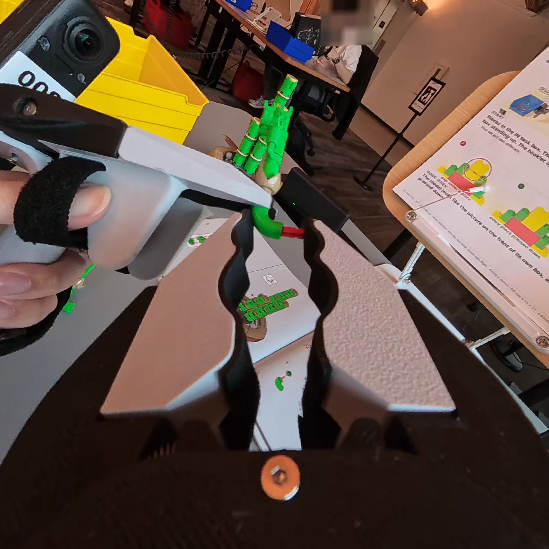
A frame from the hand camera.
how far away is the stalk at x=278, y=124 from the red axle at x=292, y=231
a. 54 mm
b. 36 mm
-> a
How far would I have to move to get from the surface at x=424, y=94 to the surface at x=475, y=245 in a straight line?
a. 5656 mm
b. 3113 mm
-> b
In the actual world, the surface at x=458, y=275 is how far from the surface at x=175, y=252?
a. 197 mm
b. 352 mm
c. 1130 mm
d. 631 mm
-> b
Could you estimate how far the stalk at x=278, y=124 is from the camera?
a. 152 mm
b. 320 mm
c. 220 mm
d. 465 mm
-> a
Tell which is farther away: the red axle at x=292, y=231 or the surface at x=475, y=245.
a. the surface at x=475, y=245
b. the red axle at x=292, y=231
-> a
